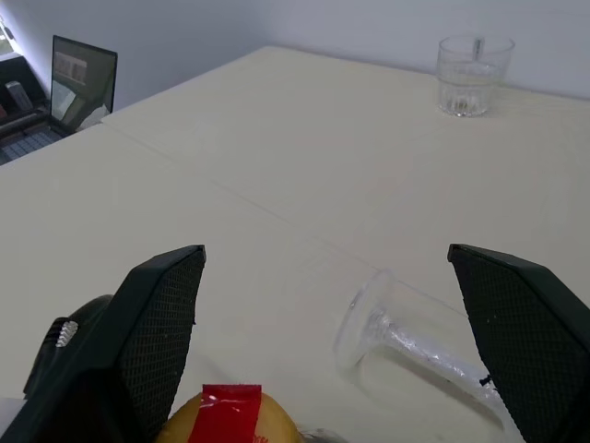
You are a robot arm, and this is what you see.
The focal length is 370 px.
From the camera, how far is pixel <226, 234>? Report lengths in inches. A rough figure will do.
approximately 13 in
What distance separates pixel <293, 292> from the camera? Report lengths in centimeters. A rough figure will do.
approximately 29 cm
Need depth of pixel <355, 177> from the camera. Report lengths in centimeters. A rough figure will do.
approximately 39 cm
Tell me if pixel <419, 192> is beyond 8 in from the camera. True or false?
true
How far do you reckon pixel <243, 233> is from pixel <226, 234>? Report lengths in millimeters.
approximately 17 mm
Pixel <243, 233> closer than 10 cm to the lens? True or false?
false
